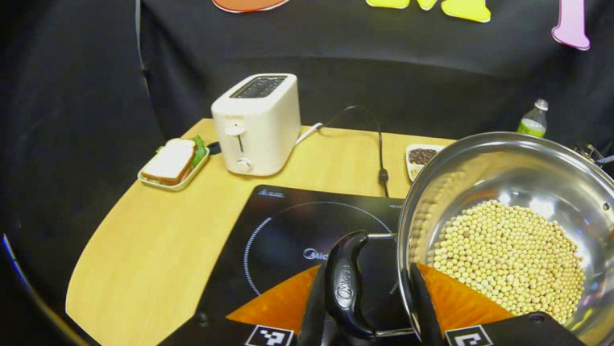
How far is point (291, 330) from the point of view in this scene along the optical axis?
0.258ft

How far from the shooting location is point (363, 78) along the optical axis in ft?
2.076

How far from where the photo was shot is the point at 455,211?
186 mm

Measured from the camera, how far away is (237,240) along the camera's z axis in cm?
32.7

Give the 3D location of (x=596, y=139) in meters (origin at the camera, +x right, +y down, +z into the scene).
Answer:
(0.911, -0.109, 0.418)

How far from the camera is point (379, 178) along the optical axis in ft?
1.535

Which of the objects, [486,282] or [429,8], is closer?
[486,282]

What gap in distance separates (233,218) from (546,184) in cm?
43.2

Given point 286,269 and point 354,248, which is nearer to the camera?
point 354,248

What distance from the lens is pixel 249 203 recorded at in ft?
1.247

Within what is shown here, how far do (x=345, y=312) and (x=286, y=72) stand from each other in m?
0.684

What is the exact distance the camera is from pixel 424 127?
681 millimetres

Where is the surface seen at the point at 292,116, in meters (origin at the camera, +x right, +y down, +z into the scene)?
(-0.035, -0.134, 0.539)

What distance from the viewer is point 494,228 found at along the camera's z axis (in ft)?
0.558

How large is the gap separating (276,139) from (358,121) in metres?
0.320

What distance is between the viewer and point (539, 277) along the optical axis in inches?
4.99

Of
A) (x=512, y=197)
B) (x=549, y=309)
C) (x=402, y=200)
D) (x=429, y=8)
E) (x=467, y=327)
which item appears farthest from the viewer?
(x=429, y=8)

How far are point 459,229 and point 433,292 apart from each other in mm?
108

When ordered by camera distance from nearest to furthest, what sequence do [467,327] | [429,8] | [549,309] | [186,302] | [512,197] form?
[467,327] → [549,309] → [512,197] → [186,302] → [429,8]

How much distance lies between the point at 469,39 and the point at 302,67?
1.515ft

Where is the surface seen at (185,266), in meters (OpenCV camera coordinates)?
(-0.189, 0.154, 0.331)

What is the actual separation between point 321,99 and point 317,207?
0.438 m

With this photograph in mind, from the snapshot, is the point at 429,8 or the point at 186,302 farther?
the point at 429,8
